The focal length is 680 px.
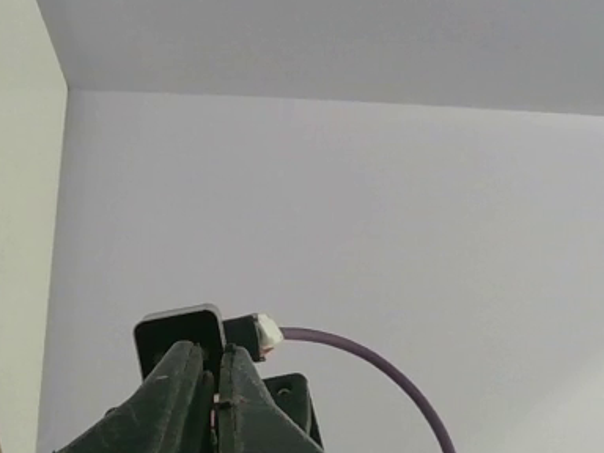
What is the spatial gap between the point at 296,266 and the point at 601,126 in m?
0.468

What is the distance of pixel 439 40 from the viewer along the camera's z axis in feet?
2.648

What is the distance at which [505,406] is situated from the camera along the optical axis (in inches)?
33.08

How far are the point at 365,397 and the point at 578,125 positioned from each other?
479mm

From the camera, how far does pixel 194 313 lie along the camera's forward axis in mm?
325

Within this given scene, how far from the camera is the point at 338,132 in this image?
931mm

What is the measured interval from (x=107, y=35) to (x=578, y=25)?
1.709ft

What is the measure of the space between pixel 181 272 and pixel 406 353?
0.295 meters

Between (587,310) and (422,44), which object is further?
(587,310)

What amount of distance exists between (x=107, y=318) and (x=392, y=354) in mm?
351

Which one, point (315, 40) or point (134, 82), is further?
point (134, 82)

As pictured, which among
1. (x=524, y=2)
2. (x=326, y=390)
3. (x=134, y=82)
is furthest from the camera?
(x=134, y=82)

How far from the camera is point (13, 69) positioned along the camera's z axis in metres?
0.616

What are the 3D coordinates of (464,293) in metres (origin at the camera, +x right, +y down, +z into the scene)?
(0.203, 0.086, 0.879)

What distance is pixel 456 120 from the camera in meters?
0.955

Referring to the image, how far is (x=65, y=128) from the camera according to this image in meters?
0.878

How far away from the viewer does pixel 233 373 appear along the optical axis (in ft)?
0.390

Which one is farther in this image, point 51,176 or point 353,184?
point 353,184

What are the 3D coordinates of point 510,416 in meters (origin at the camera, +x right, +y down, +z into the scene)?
(0.252, 0.231, 0.837)

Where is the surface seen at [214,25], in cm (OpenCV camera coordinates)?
(-9.8, -22.1, 76.7)

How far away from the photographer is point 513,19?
0.776 m

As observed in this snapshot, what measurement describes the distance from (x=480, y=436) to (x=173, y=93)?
578mm

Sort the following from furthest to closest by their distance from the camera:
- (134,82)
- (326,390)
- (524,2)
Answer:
1. (134,82)
2. (326,390)
3. (524,2)
